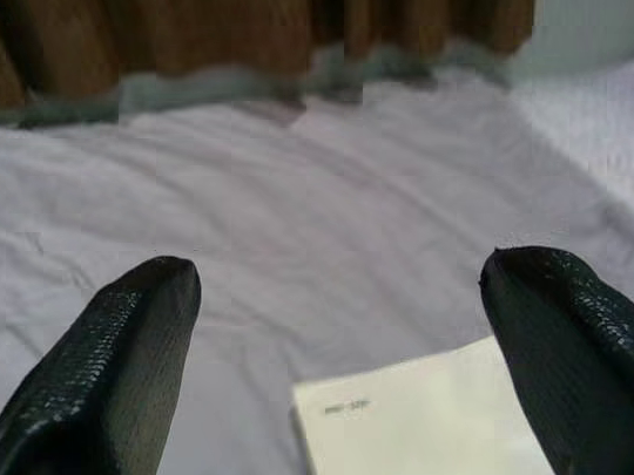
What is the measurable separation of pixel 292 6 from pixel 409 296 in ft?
1.705

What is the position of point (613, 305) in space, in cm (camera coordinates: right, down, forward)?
(4.4, 1.0, 7.0)

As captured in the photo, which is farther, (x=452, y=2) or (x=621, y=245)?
(x=452, y=2)

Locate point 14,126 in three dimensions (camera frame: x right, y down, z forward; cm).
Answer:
(-57.6, -21.3, 88.2)

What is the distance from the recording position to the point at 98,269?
1.887 ft

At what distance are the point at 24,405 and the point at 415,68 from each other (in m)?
1.007

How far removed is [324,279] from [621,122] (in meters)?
0.663

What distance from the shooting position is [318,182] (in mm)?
709

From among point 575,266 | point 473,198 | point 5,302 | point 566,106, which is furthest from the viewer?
point 566,106

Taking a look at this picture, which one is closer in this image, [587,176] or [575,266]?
[575,266]

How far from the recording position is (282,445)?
38.3 centimetres

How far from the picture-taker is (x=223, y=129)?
86.5cm

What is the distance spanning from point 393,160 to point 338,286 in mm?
293

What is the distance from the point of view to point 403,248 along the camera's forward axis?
575 millimetres

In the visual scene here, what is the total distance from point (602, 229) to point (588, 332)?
23.60 inches

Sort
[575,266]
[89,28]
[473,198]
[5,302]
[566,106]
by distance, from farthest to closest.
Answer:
[566,106] > [89,28] > [473,198] > [5,302] > [575,266]

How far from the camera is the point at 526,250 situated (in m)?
0.093

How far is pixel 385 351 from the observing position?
0.453 meters

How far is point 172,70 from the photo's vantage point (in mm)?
871

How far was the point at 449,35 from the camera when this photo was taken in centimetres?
89.4

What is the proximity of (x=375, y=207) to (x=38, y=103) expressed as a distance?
0.686 metres

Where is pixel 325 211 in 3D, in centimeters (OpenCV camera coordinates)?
(1.2, -3.5, 64.8)

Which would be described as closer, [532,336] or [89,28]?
[532,336]
